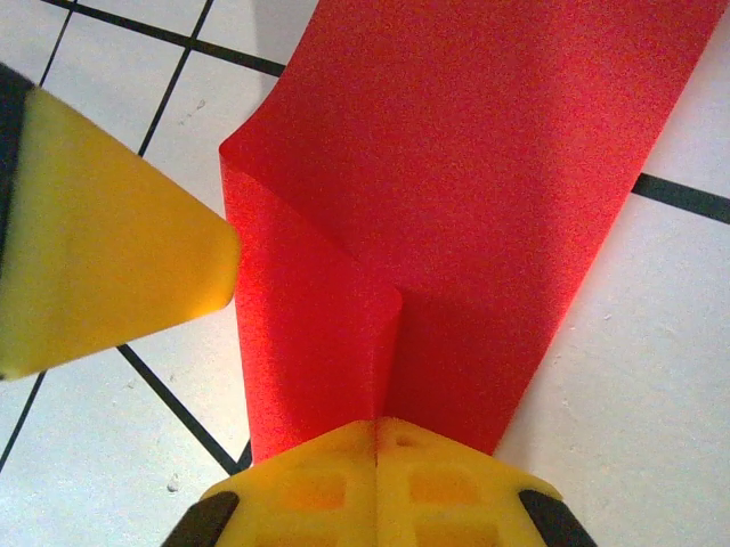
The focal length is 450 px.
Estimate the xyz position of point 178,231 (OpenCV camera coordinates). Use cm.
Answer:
(-3.0, -0.7, 7.2)

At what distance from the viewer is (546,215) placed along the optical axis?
85mm

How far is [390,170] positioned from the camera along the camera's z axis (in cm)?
10.4

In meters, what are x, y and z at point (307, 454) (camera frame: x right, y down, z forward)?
(-0.010, 0.029, 0.075)

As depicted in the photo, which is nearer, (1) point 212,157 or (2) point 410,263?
(2) point 410,263

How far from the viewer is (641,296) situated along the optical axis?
0.08 m

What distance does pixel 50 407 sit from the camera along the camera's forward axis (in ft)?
0.53

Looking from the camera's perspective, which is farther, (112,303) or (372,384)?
(372,384)

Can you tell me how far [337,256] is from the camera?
10.8cm

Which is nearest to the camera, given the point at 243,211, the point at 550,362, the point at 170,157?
the point at 550,362

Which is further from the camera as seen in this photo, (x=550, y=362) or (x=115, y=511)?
(x=115, y=511)

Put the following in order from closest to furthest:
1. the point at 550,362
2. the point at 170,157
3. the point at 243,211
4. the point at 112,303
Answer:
the point at 112,303, the point at 550,362, the point at 243,211, the point at 170,157

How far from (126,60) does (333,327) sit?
0.15 metres

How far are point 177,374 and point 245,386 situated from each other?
0.095 feet

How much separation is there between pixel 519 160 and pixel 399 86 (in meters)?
0.04

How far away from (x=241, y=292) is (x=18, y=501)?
0.418 ft

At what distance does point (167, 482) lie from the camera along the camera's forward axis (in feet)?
0.42

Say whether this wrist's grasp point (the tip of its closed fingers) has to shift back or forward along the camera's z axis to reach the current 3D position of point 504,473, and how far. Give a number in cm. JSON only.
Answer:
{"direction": "back", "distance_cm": 2.6}

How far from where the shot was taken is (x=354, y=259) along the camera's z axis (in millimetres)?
105

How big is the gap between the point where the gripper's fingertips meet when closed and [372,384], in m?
0.01

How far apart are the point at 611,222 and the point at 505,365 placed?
0.03 meters

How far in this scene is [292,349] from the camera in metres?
0.11

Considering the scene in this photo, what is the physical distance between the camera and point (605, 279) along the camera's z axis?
0.265 ft

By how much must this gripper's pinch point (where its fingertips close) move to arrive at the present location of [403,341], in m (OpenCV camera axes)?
(0.006, -0.021, 0.003)

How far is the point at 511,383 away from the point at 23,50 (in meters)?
0.28

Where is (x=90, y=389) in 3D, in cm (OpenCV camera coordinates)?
(-9.3, 3.8, 15.2)

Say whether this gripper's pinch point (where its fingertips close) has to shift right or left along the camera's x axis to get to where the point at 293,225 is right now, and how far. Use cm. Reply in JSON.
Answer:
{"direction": "left", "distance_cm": 2.0}
